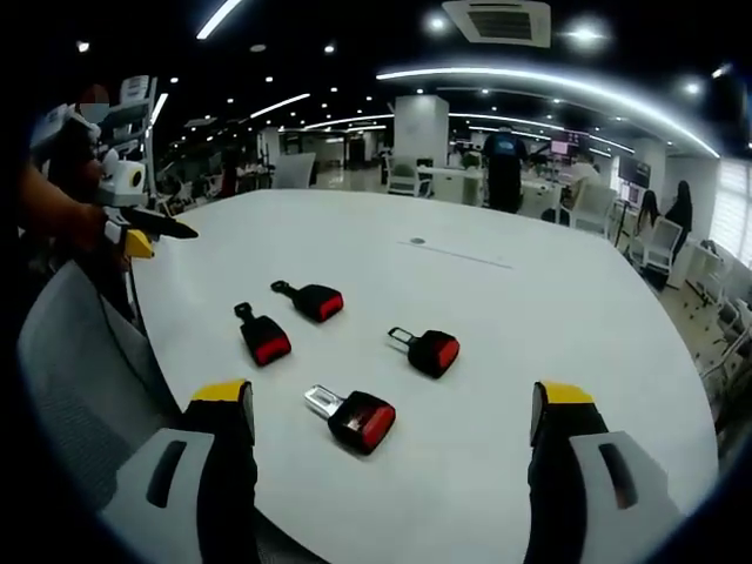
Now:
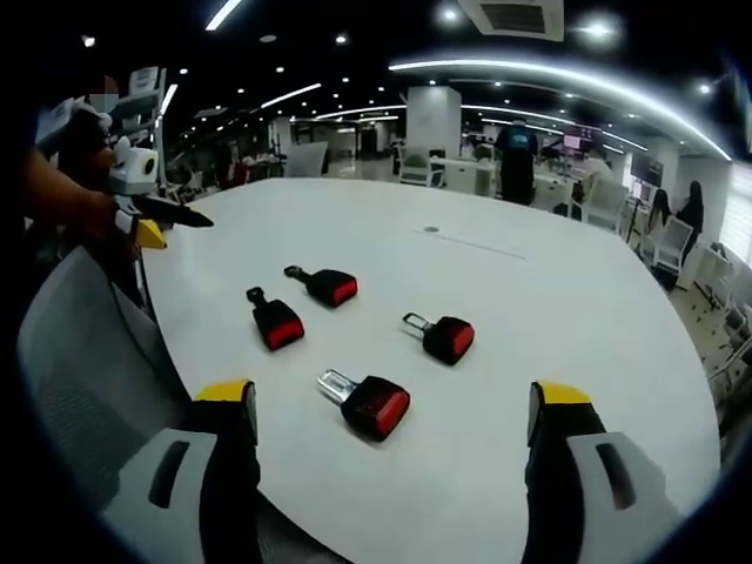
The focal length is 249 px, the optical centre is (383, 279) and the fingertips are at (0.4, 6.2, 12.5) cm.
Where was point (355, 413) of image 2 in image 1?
[341, 427]
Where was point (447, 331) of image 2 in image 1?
[432, 345]
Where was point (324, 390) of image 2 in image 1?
[312, 405]
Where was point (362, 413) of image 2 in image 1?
[348, 428]
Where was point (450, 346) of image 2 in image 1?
[435, 359]
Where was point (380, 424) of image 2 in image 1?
[365, 438]
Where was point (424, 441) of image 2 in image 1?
[412, 453]
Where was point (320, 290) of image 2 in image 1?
[306, 305]
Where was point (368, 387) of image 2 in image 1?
[354, 402]
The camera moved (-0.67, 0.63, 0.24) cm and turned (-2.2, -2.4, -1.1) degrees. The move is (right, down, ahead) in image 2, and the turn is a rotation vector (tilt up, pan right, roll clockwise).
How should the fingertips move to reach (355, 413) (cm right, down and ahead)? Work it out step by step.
In image 1: (341, 427)
Lens distortion: too large to triangulate
Depth by eye ≈ 18.8 cm
Right of the camera ≈ -2.4 cm
Down from the camera ≈ 11.3 cm
From the fingertips = (right, down, depth) - fingertips = (-2.4, 11.3, 18.8) - (0.4, 6.2, 12.5) = (-2.8, 5.1, 6.3) cm
Between the fingers? no
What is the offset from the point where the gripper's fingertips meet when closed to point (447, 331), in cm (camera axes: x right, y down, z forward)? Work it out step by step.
In image 1: (432, 345)
Lens distortion: small
Without the rotation = (432, 345) rotated by (2.2, 2.4, 1.1) degrees = (441, 336)
Shift in x = 441 - 447 = -6 px, too small to triangulate
Depth by eye ≈ 26.9 cm
Right of the camera ≈ 7.1 cm
Down from the camera ≈ 5.9 cm
From the fingertips = (right, down, depth) - fingertips = (7.1, 5.9, 26.9) - (0.4, 6.2, 12.5) = (6.7, -0.3, 14.4) cm
Between the fingers? no
